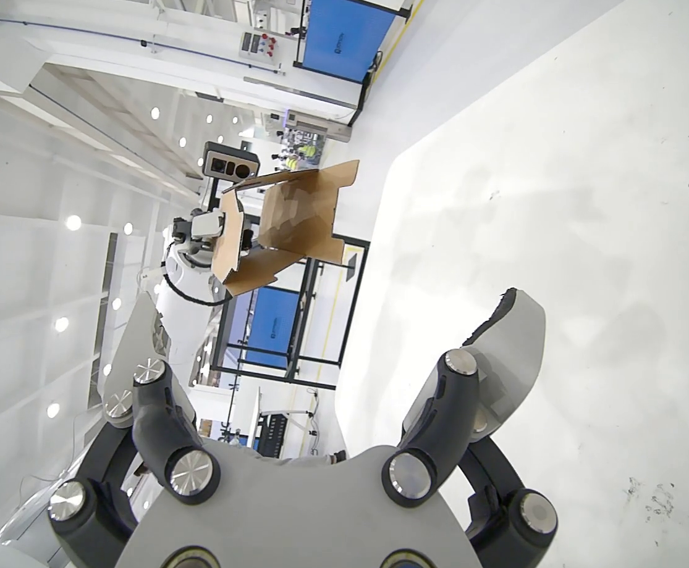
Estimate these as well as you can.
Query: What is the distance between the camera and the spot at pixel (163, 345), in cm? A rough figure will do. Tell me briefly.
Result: Roughly 10 cm.
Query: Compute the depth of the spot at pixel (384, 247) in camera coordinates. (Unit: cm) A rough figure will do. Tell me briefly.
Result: About 61 cm.
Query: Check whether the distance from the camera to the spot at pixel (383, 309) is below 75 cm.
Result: yes
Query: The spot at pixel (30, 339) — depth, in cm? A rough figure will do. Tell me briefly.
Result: Around 309 cm.
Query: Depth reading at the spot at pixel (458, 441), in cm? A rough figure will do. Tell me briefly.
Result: About 7 cm from the camera.
